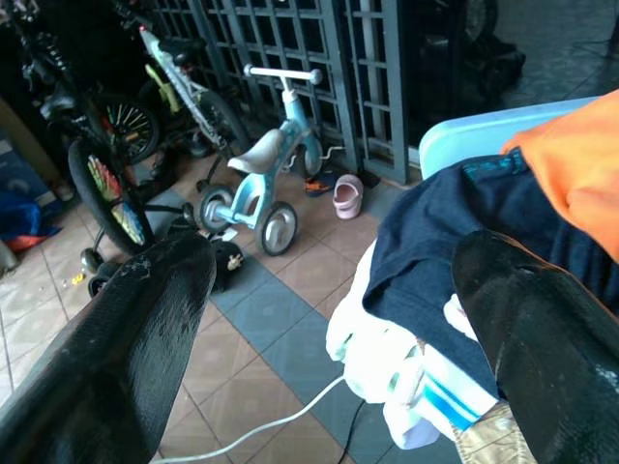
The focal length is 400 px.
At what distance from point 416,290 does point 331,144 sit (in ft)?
3.85

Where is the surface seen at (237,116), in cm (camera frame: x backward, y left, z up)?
(-128.4, 25.7, 37.5)

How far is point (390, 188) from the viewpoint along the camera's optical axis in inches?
50.79

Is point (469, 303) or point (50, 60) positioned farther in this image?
point (50, 60)

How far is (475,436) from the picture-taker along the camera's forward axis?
229 mm

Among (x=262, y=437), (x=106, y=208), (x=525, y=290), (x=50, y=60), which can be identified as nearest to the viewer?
(x=525, y=290)

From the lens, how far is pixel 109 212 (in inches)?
42.92

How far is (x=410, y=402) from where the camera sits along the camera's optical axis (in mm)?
262

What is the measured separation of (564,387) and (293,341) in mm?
974

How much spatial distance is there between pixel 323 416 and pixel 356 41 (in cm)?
97.4

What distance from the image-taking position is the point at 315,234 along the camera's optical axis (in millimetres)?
1226

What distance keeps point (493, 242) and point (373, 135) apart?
4.026 feet

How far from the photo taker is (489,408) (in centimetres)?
22.4

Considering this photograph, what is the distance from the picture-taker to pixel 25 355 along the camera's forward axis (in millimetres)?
1151

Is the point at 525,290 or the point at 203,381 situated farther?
the point at 203,381

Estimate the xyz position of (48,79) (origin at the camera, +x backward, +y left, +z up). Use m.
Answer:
(-1.212, 0.834, 0.471)

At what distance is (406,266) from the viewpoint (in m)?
0.27

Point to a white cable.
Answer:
(260,425)
